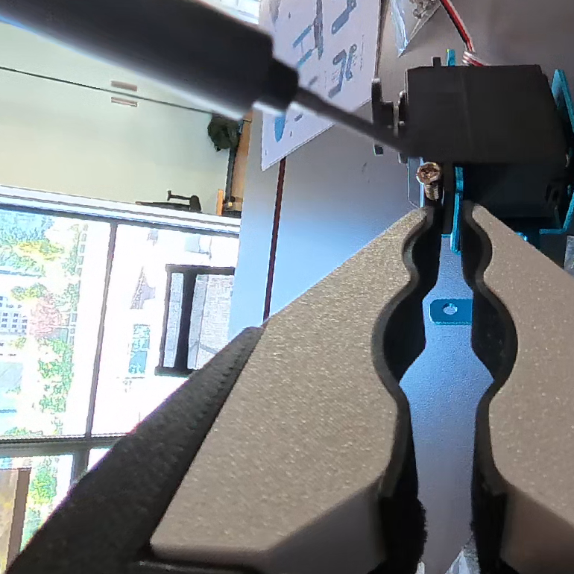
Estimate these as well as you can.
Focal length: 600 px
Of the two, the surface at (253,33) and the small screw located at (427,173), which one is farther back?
the small screw located at (427,173)
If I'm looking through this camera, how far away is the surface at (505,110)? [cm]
14.2cm
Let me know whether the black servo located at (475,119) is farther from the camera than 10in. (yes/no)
no
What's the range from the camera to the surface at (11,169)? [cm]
369.8cm
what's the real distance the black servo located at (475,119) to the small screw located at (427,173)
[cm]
2.0cm
